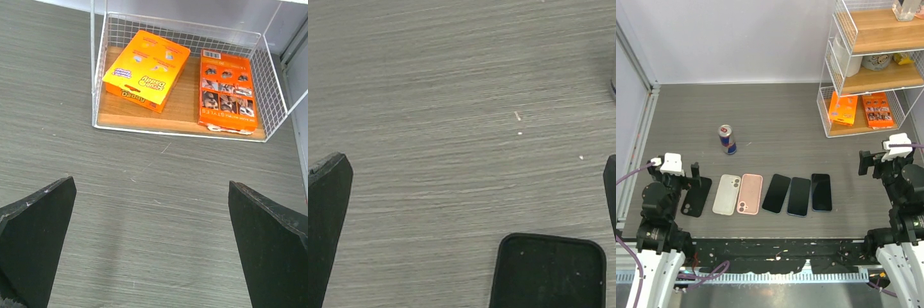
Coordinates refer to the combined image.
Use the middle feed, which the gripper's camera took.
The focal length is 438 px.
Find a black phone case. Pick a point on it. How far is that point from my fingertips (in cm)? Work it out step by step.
Where the fingertips would meet: at (483, 164), depth ≈ 14.9 cm
Black phone case: at (548, 292), depth ≈ 29.6 cm
Ahead = object depth − fingertip depth = 29.6 − 14.9 = 14.7 cm
Right of the fingertips ≈ 4.1 cm
Down from the fingertips ≈ 10.6 cm
Distance = √(ahead² + right² + down²) = √(14.7² + 4.1² + 10.6²) = 18.6 cm
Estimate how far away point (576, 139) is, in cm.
36.3
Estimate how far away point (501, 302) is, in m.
0.296
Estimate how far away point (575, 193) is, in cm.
33.7
